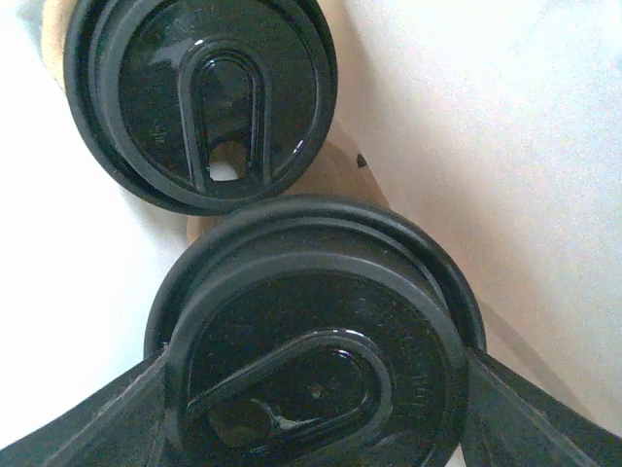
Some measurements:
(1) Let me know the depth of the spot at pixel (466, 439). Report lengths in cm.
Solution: 8.3 cm
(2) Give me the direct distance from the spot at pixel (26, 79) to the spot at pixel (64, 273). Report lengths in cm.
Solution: 9.8 cm
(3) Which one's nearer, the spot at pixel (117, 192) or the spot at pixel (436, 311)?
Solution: the spot at pixel (436, 311)
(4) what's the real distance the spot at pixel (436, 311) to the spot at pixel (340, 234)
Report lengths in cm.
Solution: 2.8 cm
